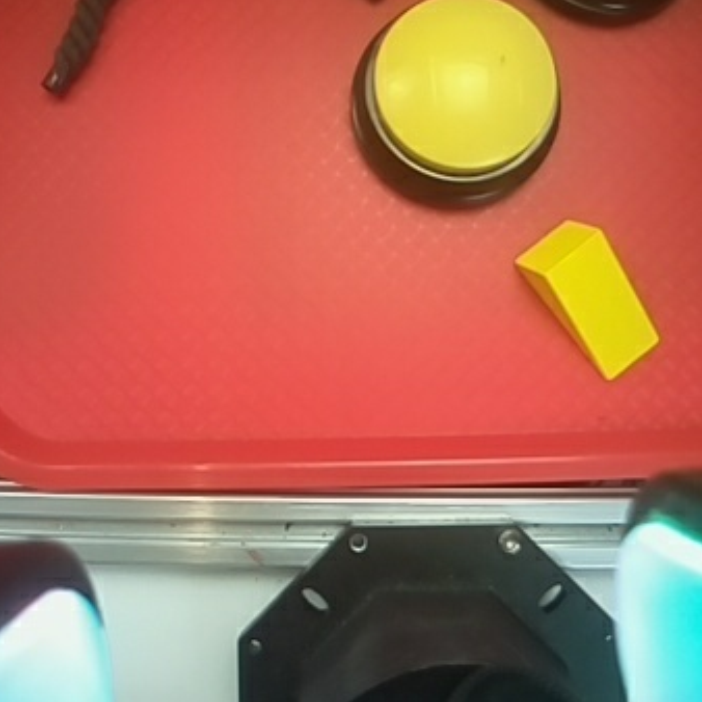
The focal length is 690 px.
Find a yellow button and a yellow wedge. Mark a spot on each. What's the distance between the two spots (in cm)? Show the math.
Yellow button: pixel (464, 90), depth: about 25.9 cm
Yellow wedge: pixel (590, 300), depth: about 27.8 cm
Gap across the image: about 9.6 cm
Depth gap = 27.8 - 25.9 = 1.9 cm
Total distance = sqrt(gap across the image^2 + depth gap^2) = sqrt(9.6^2 + 1.9^2) = 9.8 cm
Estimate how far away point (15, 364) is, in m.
0.291
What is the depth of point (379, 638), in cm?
23.4
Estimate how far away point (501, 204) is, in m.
0.293
